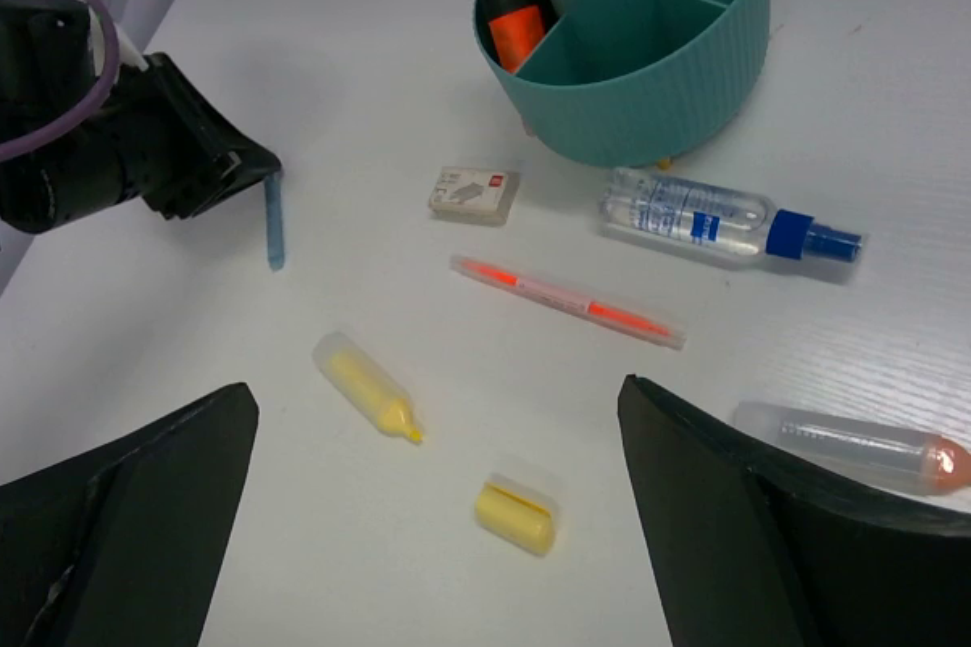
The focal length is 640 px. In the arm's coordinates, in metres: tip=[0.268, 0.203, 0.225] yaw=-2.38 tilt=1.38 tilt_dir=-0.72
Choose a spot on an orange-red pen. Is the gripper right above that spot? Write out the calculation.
Orange-red pen: pixel (566, 300)
Where the gripper would land: (633, 524)
Error right in the picture ≈ -0.018 m
Error up in the picture ≈ 0.122 m
Picture right, in the arm's axes = (cos(yaw), sin(yaw)) = (cos(-2.38), sin(-2.38)) = (-0.724, -0.690)
Picture up, in the arm's axes = (-sin(yaw), cos(yaw)) = (0.690, -0.724)
Move = error right · picture right + error up · picture up = -0.018 · (-0.724, -0.690) + 0.122 · (0.690, -0.724) = (0.097, -0.076) m
Target = tip + move = (0.268, 0.203) + (0.097, -0.076) = (0.365, 0.127) m
Distance to move = √(0.097² + (-0.076)²) = 0.123 m
Lined up (within 0.02 m)? 0.123 ≥ 0.02, so no
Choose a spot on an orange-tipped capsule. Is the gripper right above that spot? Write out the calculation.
Orange-tipped capsule: pixel (858, 446)
Where the gripper would land: (633, 524)
Error right in the picture ≈ 0.102 m
Error up in the picture ≈ 0.022 m
Picture right, in the arm's axes = (cos(yaw), sin(yaw)) = (cos(-2.38), sin(-2.38)) = (-0.724, -0.690)
Picture up, in the arm's axes = (-sin(yaw), cos(yaw)) = (0.690, -0.724)
Move = error right · picture right + error up · picture up = 0.102 · (-0.724, -0.690) + 0.022 · (0.690, -0.724) = (-0.059, -0.086) m
Target = tip + move = (0.268, 0.203) + (-0.059, -0.086) = (0.209, 0.117) m
Distance to move = √((-0.059)² + (-0.086)²) = 0.104 m
Lined up (within 0.02 m)? 0.104 ≥ 0.02, so no
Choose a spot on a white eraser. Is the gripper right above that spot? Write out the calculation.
White eraser: pixel (471, 192)
Where the gripper would land: (633, 524)
Error right in the picture ≈ -0.068 m
Error up in the picture ≈ 0.204 m
Picture right, in the arm's axes = (cos(yaw), sin(yaw)) = (cos(-2.38), sin(-2.38)) = (-0.724, -0.690)
Picture up, in the arm's axes = (-sin(yaw), cos(yaw)) = (0.690, -0.724)
Move = error right · picture right + error up · picture up = -0.068 · (-0.724, -0.690) + 0.204 · (0.690, -0.724) = (0.190, -0.101) m
Target = tip + move = (0.268, 0.203) + (0.190, -0.101) = (0.458, 0.102) m
Distance to move = √(0.190² + (-0.101)²) = 0.215 m
Lined up (within 0.02 m)? 0.215 ≥ 0.02, so no
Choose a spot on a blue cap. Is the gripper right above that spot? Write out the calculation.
Blue cap: pixel (791, 234)
Where the gripper would land: (633, 524)
Error right in the picture ≈ 0.099 m
Error up in the picture ≈ 0.120 m
Picture right, in the arm's axes = (cos(yaw), sin(yaw)) = (cos(-2.38), sin(-2.38)) = (-0.724, -0.690)
Picture up, in the arm's axes = (-sin(yaw), cos(yaw)) = (0.690, -0.724)
Move = error right · picture right + error up · picture up = 0.099 · (-0.724, -0.690) + 0.120 · (0.690, -0.724) = (0.011, -0.155) m
Target = tip + move = (0.268, 0.203) + (0.011, -0.155) = (0.279, 0.048) m
Distance to move = √(0.011² + (-0.155)²) = 0.155 m
Lined up (within 0.02 m)? 0.155 ≥ 0.02, so no
